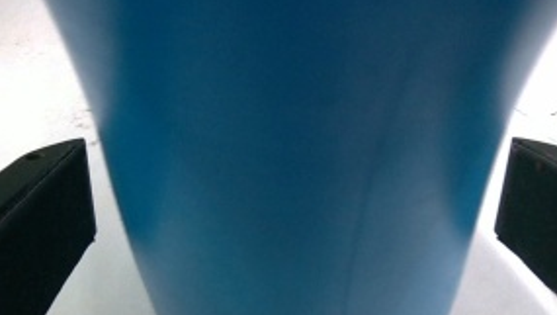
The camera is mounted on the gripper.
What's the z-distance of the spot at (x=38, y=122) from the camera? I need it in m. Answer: 0.19 m
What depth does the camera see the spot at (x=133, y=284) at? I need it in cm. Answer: 14 cm
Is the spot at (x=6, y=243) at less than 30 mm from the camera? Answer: no
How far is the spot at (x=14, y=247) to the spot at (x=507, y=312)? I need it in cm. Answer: 14 cm
